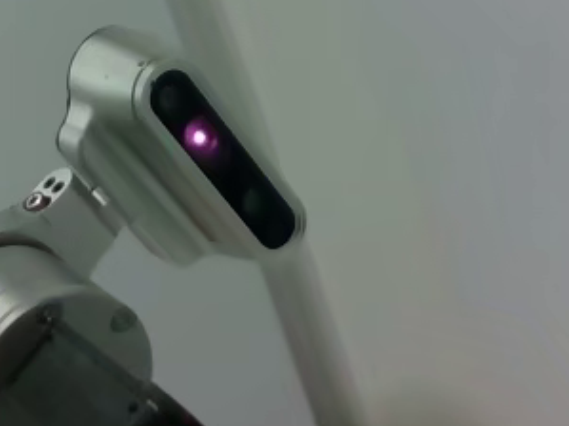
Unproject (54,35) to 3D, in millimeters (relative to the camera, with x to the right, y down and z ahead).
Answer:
(-252, -195, 1239)

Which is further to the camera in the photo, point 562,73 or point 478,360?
point 478,360

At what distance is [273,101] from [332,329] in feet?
0.79

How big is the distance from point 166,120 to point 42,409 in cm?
9.6

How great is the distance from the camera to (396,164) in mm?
898

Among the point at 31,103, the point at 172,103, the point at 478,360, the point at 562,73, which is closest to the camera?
the point at 172,103

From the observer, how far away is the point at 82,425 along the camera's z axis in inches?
13.83

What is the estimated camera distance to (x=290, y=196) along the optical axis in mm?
384

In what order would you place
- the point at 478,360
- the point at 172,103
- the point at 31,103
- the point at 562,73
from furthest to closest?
the point at 31,103
the point at 478,360
the point at 562,73
the point at 172,103

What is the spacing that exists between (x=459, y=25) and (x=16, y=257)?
448mm

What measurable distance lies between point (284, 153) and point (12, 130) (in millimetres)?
332

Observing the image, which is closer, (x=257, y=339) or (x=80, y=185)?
(x=80, y=185)

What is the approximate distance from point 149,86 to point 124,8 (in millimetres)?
922

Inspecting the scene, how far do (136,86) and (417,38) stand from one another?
480 mm

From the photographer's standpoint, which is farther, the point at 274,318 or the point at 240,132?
the point at 274,318

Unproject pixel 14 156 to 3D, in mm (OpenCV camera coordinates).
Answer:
(-299, -62, 1253)

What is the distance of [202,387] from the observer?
1275mm

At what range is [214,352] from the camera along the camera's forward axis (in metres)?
1.27

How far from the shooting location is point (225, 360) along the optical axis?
1272 millimetres

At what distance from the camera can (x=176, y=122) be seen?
35.0 cm

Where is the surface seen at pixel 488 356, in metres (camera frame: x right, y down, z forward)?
(0.148, 0.105, 0.873)

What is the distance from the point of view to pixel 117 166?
1.206 feet

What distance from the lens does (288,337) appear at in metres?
1.27
